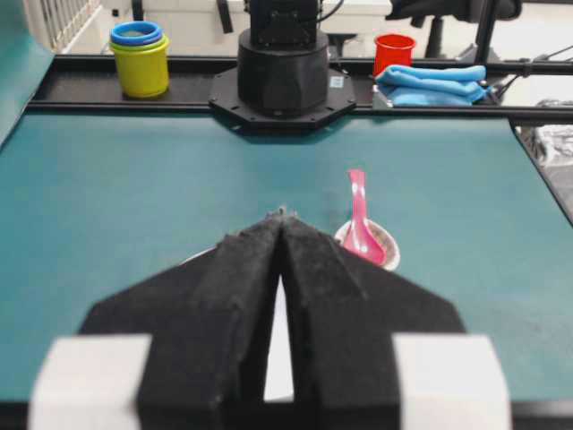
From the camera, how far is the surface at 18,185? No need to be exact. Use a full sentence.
Seen from the camera, the surface at 18,185 lies at a depth of 64 cm.

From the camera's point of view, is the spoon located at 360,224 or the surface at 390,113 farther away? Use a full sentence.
Between the surface at 390,113 and the spoon located at 360,224, the more distant from the lens is the surface at 390,113.

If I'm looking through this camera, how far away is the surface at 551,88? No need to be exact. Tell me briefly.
The scene depth at the surface at 551,88 is 166 cm.

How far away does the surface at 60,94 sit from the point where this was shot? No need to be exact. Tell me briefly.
The depth of the surface at 60,94 is 86 cm.

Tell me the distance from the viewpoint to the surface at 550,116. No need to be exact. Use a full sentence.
Seen from the camera, the surface at 550,116 lies at a depth of 82 cm.

